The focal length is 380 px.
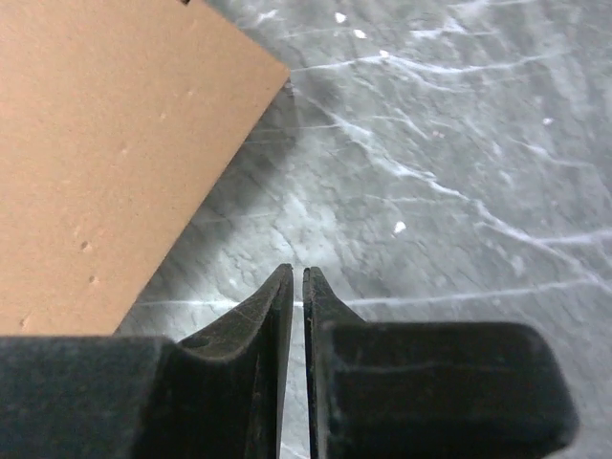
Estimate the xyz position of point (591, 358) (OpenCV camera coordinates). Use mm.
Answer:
(124, 59, 166)

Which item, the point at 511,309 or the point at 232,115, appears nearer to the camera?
the point at 232,115

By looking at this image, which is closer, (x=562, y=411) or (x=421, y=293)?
(x=562, y=411)

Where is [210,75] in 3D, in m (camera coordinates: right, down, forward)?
(-0.038, -0.057, 0.140)

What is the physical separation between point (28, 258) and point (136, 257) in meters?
0.039

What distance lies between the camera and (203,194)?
0.148 metres

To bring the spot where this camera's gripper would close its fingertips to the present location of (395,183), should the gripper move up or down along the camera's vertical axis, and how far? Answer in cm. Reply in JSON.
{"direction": "up", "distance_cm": 3.6}

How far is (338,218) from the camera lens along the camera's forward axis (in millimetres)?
169

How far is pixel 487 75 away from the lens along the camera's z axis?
15.6 centimetres

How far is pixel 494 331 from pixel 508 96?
0.500ft

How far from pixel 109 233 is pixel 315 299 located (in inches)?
3.59

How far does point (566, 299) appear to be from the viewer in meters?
0.164

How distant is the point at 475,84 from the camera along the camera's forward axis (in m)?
0.157

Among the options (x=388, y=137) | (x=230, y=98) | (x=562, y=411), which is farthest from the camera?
(x=388, y=137)

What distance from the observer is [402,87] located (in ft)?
0.525

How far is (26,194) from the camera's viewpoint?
13.9 cm

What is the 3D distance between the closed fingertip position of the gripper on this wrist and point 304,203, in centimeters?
3.4

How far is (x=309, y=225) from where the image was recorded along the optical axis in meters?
0.171

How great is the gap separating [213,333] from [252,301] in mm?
23

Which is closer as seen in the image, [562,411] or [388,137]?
[562,411]

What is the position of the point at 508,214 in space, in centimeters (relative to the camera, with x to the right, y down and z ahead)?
(8.5, -0.5, 16.2)

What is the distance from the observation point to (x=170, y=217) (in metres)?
0.147

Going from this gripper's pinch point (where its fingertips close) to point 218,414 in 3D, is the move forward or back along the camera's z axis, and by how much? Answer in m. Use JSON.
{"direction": "back", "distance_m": 0.097}

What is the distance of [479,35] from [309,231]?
0.109m

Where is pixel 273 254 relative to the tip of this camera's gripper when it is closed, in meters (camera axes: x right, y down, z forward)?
(-0.015, -0.004, 0.024)

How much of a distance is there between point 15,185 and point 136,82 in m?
0.059

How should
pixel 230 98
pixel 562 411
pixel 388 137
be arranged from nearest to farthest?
pixel 562 411 < pixel 230 98 < pixel 388 137
